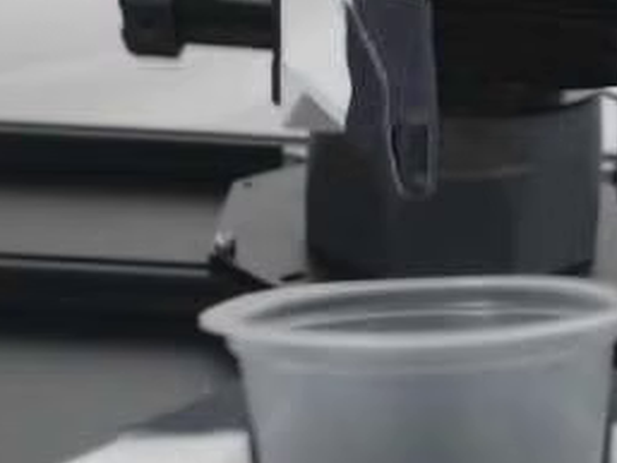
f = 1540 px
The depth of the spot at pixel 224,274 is 63.1 cm.
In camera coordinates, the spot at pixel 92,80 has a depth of 93.6 cm.
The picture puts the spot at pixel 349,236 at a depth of 61.5 cm.
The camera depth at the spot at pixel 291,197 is 68.7 cm.
